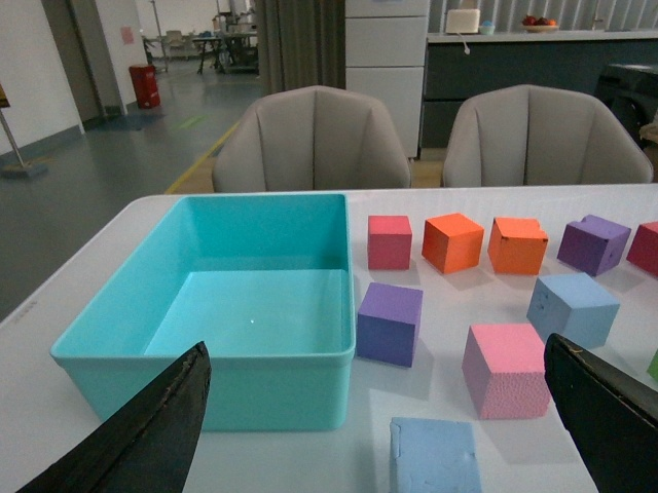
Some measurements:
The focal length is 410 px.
Operator: Work out how far the surface at (129, 221) is from the camera's viewpoint. Answer in mm. Roughly is fine.
Robot: 770 millimeters
Operator: How far from the camera would you say the surface at (510, 330) is in mm? Roughly is fine.
Robot: 381 millimeters
Operator: Along the optical axis, what's the offset from the surface at (258, 448) to the surface at (21, 321) in mm? Roughly is fine.
Robot: 165 millimeters
Operator: nearer the camera? the surface at (320, 399) or the surface at (417, 309)
Robot: the surface at (320, 399)
Operator: Tell me the distance from the camera to the surface at (437, 233). Answer in mm. Roughly is fine.
Robot: 574 millimeters
Operator: Please compute the straight-line distance between the surface at (437, 233) and the surface at (21, 321). Answer in mm. Roughly is fine.
Robot: 561 millimeters
